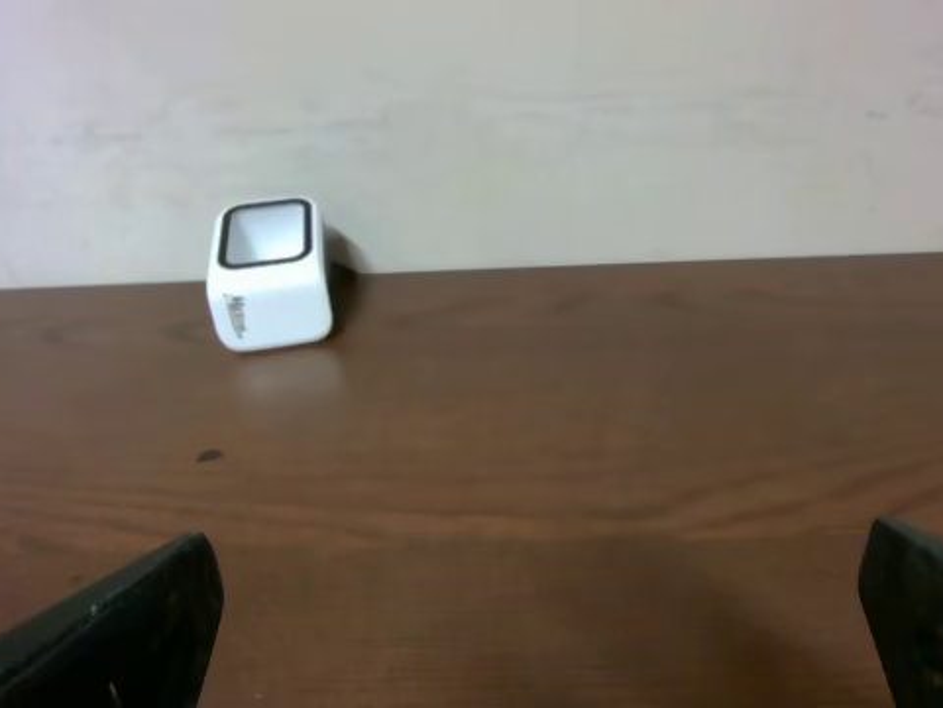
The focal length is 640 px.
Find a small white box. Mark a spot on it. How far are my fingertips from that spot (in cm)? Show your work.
Where the fingertips would meet: at (527, 585), depth ~ 9.5 cm
Small white box: at (266, 272), depth ~ 47.0 cm
Ahead = object depth - fingertip depth = 47.0 - 9.5 = 37.5 cm
Right of the fingertips ~ -19.4 cm
Down from the fingertips ~ -9.3 cm
Total distance = sqrt(ahead**2 + right**2 + down**2) = sqrt(37.5**2 + (-19.4)**2 + (-9.3)**2) = 43.2 cm
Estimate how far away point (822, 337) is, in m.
0.471
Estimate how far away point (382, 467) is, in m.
0.374
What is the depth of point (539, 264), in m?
0.607
